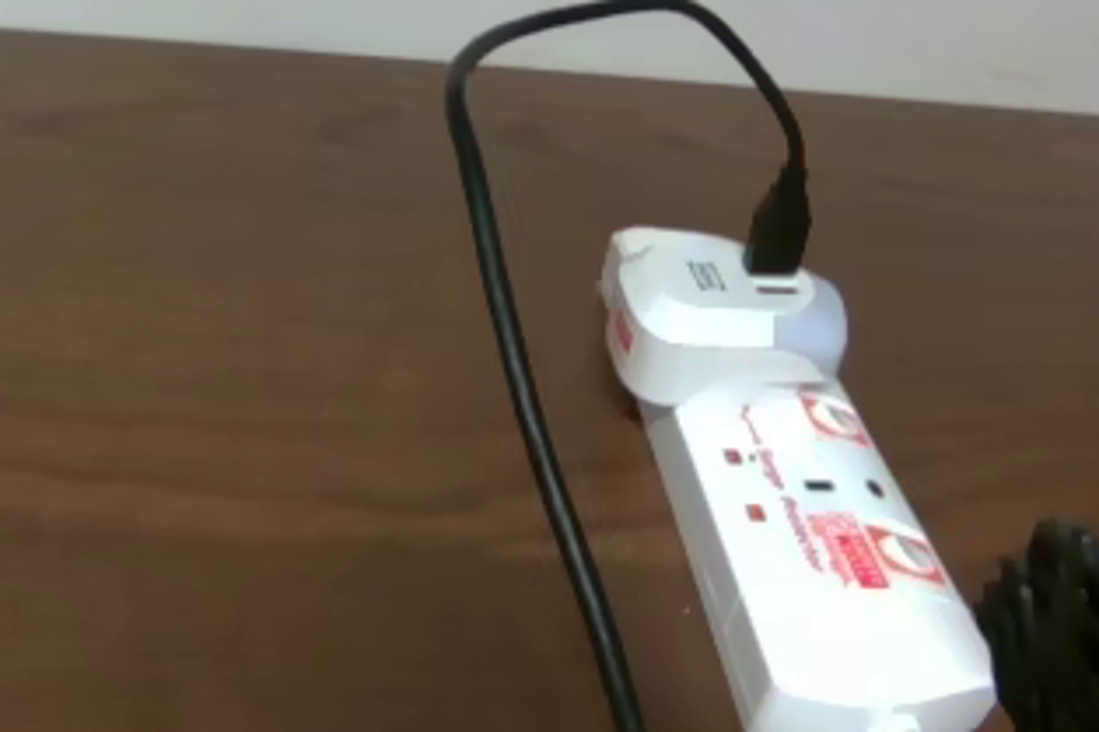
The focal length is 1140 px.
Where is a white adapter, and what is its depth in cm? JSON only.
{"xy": [848, 639], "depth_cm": 27.0}
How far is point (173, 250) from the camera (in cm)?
43.0
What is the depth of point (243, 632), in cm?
28.6
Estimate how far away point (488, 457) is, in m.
0.35
